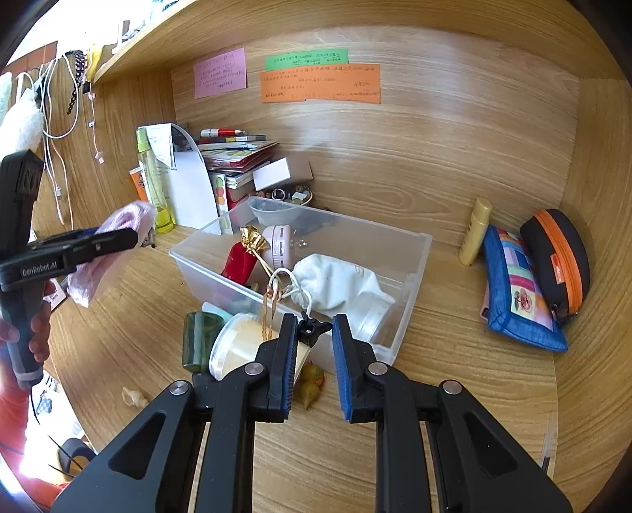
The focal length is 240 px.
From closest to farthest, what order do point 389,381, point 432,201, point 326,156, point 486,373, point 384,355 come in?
point 389,381 < point 384,355 < point 486,373 < point 432,201 < point 326,156

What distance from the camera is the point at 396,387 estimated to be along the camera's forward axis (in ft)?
0.211

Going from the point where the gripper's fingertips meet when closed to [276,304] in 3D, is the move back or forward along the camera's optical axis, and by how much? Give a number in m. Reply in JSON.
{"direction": "forward", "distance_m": 0.053}

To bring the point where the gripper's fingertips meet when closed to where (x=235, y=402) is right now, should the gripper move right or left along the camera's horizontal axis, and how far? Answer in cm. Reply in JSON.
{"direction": "left", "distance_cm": 2.3}

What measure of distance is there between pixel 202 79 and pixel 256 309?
48.7 centimetres

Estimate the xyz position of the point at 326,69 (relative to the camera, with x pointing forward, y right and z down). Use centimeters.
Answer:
(28.5, 2.2, -29.2)

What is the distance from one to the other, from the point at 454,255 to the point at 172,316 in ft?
1.375

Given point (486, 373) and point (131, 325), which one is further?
point (131, 325)

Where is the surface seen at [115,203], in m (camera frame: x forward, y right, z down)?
(0.381, -0.416, -0.123)

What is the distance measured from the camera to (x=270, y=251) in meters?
0.274

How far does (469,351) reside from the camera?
21.2 cm

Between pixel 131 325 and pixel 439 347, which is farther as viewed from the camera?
pixel 131 325

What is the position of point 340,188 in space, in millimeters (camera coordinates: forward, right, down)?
(401, 48, -126)

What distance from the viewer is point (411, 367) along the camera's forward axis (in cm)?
20.7

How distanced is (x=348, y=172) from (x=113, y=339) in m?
0.431

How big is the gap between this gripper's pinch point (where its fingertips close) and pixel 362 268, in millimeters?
109

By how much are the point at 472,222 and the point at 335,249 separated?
0.205 metres

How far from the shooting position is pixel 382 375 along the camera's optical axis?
0.233 ft

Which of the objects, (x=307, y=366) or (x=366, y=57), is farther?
(x=366, y=57)

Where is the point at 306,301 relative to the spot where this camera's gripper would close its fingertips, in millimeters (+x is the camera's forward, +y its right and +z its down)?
(83, -6, -2)

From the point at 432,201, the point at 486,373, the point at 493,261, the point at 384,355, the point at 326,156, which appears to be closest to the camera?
the point at 384,355

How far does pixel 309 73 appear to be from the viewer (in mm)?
298

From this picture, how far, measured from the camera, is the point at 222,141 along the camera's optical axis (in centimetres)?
38.0

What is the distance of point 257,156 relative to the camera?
378 mm

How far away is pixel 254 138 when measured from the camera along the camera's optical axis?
1.246 ft

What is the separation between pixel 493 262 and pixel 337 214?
0.210 metres

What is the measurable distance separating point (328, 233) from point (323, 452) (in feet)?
0.829
